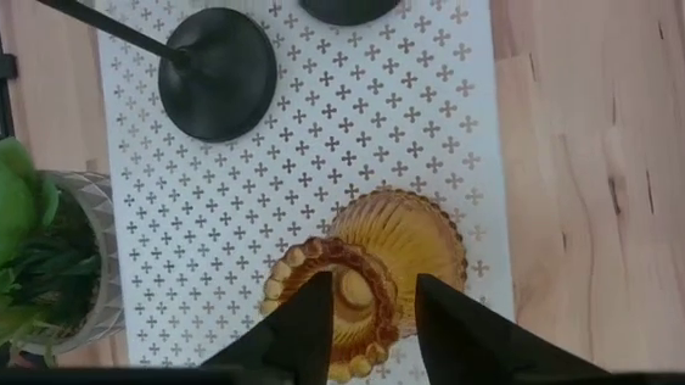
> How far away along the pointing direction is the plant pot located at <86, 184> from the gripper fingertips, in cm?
It's 16.9 cm.
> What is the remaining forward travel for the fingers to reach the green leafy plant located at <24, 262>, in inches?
The green leafy plant located at <24, 262>: 4.5 in.
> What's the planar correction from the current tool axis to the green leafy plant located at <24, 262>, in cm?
It's 19.9 cm left and 5.0 cm down in the gripper's frame.
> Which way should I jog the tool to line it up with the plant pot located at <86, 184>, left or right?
Pretty sure it's left.
